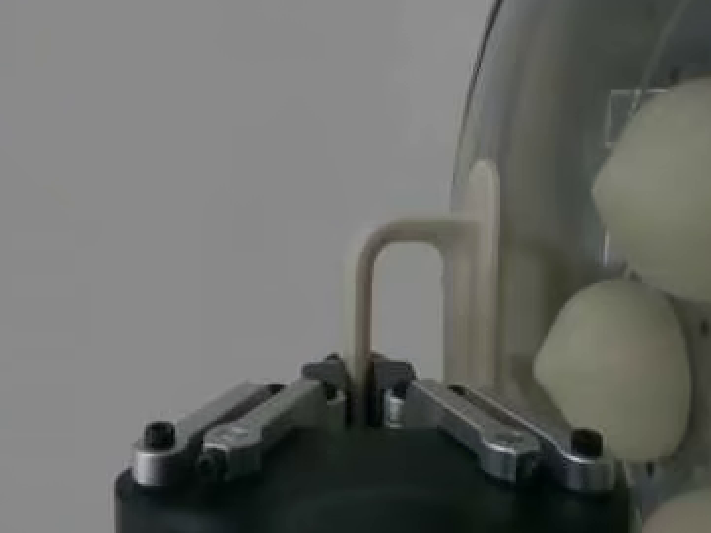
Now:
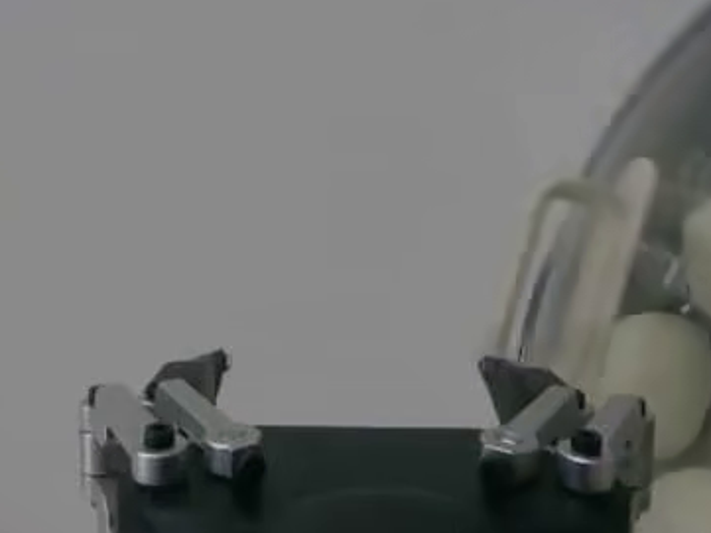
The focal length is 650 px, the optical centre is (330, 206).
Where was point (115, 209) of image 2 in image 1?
[1, 360]
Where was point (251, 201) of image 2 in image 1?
[142, 292]
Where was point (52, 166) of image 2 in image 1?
out of view
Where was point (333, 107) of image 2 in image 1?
[189, 154]
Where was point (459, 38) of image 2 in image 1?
[291, 26]
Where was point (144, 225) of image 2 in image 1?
[39, 364]
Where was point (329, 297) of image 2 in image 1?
[267, 359]
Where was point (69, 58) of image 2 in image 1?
out of view
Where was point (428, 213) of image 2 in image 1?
[335, 226]
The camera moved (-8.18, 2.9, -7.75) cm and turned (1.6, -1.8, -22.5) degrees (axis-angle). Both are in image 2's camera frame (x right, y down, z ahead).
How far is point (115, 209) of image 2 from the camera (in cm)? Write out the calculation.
Same point in image 1: (1, 360)
Lens distortion: small
Corrected for the turn = (1, 360) rotated by (-1.6, 1.8, 22.5) degrees = (-12, 244)
Shift in x = -12 - 115 = -127 px
Pixels from centre = -12 - 330 = -342 px
Depth = (focal length × move right - pixels from centre × move ahead) / shift = (650 × (-8.18) - (-342) × (-7.75)) / (-127) = (-5317 - 2650.5) / (-127) = -7967.5 / (-127) = 62.7 cm
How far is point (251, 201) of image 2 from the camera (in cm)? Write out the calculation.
Same point in image 1: (142, 292)
Lens distortion: small
Corrected for the turn = (142, 292) rotated by (-1.6, 1.8, 22.5) degrees = (141, 235)
Shift in x = 141 - 251 = -110 px
Pixels from centre = 141 - 330 = -189 px
Depth = (focal length × move right - pixels from centre × move ahead) / shift = (650 × (-8.18) - (-189) × (-7.75)) / (-110) = (-5317 - 1464.75) / (-110) = -6781.75 / (-110) = 61.7 cm
